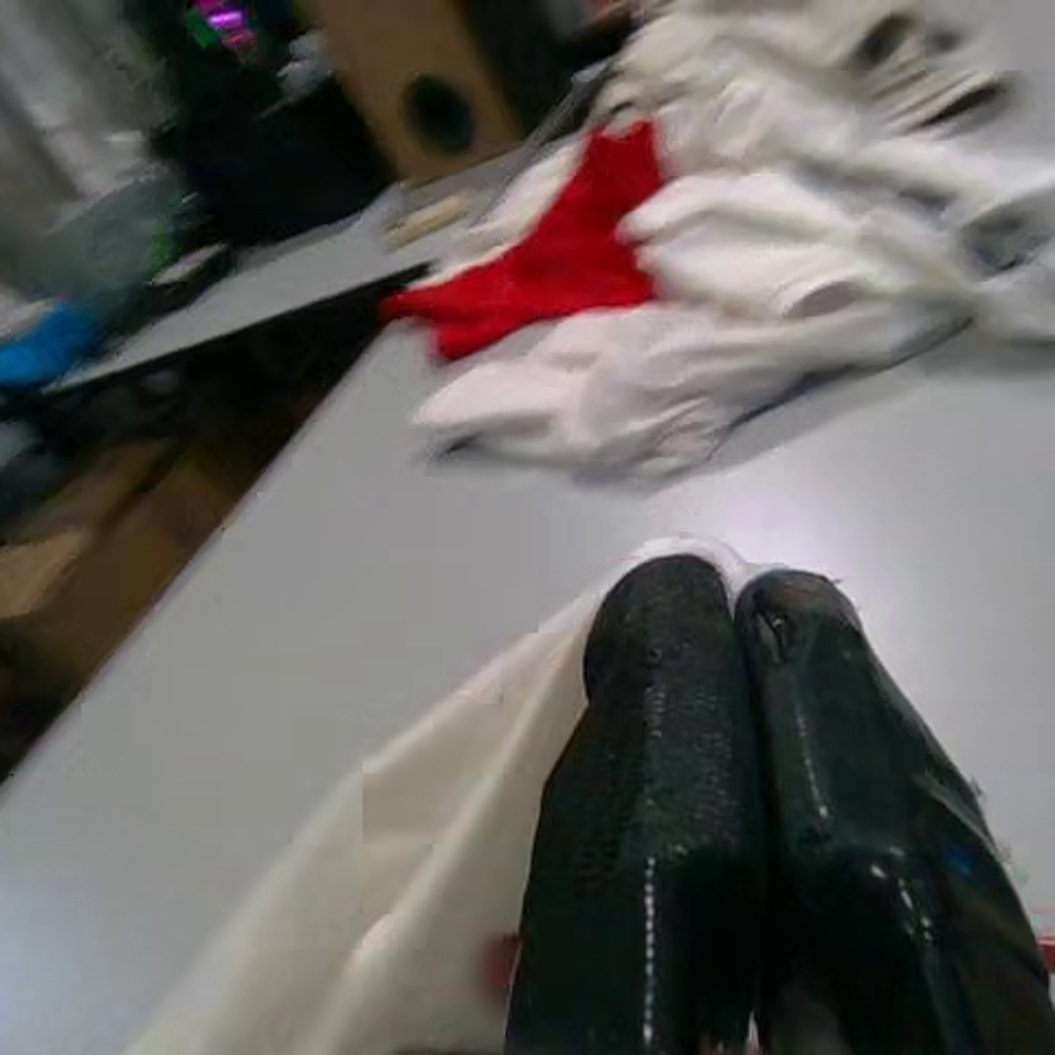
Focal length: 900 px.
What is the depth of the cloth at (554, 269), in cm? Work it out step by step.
Real size: about 24.4 cm
Endpoints: (446, 357), (662, 183)
Size in pixels = sqrt((662 - 446)^2 + (357 - 183)^2) = 277 px
Distance = focal length * real size / size in pixels = 900 * 24.4 / 277 = 79.3 cm
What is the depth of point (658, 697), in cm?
6.9
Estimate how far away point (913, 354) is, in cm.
52.8
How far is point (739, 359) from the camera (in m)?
0.53
